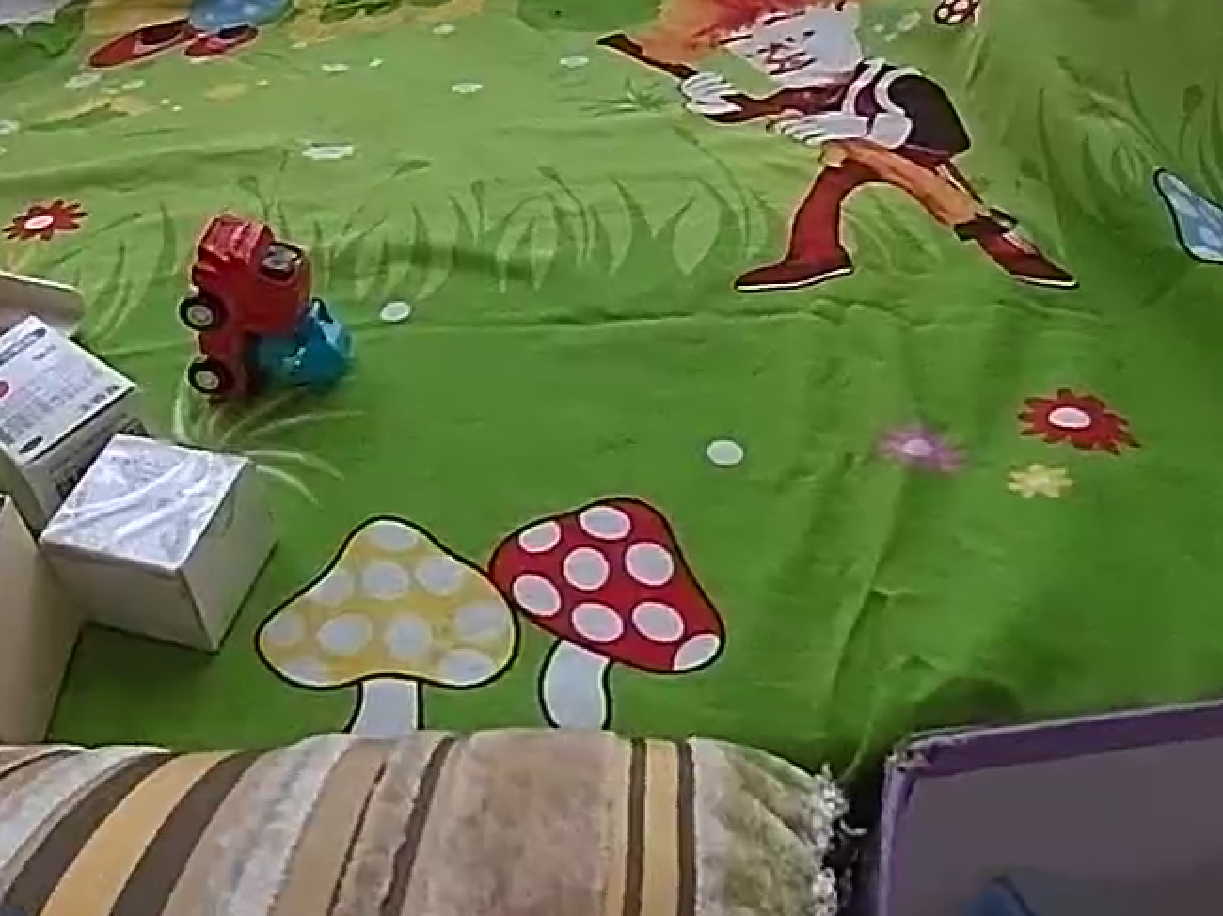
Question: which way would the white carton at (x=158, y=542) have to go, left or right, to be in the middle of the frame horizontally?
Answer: right

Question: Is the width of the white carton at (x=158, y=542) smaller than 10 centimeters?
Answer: yes

